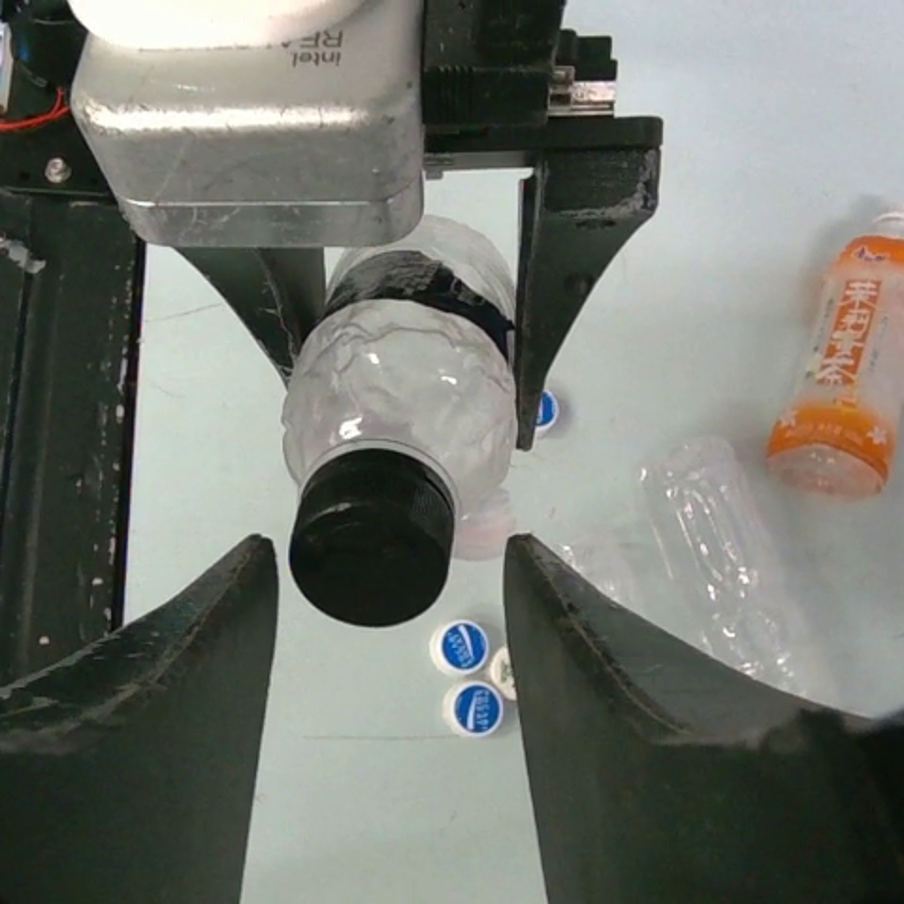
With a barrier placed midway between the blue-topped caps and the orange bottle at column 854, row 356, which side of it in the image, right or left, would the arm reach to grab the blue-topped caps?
left
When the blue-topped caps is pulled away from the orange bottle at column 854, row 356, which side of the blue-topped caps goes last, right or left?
right
